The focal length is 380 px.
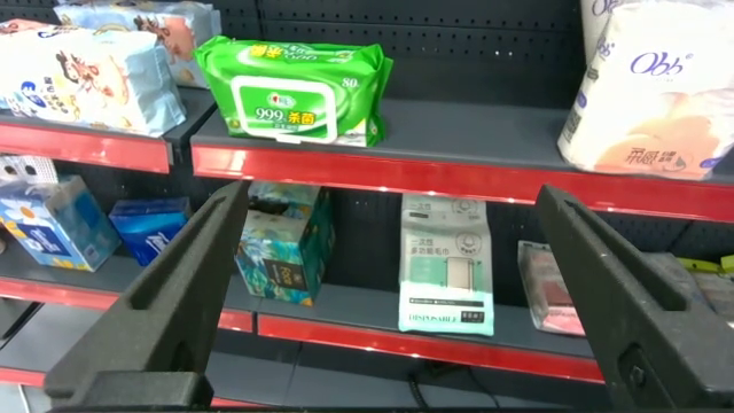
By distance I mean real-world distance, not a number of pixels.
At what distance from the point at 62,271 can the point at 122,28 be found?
54.5 cm

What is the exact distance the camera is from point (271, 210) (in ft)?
2.166

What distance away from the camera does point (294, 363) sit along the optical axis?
96.7 cm

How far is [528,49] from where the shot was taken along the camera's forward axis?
60.7 cm

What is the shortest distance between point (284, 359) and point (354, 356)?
18.1 centimetres

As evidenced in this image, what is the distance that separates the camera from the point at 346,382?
36.99 inches

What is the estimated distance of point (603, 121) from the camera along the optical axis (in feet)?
1.239

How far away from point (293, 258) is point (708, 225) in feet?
2.729

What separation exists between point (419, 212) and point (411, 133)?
30.5cm

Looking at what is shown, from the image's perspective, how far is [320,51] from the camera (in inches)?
15.98

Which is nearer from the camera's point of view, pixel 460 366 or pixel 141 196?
pixel 141 196

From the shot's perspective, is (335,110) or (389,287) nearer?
(335,110)

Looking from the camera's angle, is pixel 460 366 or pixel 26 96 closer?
pixel 26 96

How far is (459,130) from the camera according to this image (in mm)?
473

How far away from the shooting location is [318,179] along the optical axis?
1.464ft

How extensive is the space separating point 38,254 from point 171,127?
1.784ft

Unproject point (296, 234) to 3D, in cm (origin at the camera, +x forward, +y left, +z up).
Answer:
(61.5, 11.8, -4.0)

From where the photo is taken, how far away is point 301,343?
100.2 centimetres

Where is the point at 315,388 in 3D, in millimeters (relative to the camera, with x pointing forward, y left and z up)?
(927, 131, -439)

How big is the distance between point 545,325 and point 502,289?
104mm

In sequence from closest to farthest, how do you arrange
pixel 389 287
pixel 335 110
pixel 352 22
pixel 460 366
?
pixel 335 110, pixel 352 22, pixel 389 287, pixel 460 366

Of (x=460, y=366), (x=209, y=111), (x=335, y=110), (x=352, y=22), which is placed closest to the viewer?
(x=335, y=110)

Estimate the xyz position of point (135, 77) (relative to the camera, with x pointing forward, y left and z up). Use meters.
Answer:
(0.409, 0.254, 0.143)
